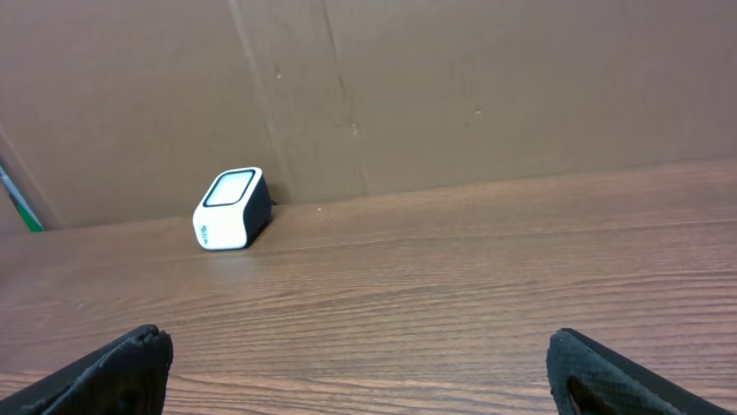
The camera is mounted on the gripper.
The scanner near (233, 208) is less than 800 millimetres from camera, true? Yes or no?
Yes.

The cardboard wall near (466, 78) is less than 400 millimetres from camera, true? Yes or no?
No.

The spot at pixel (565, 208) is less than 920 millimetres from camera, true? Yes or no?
Yes.

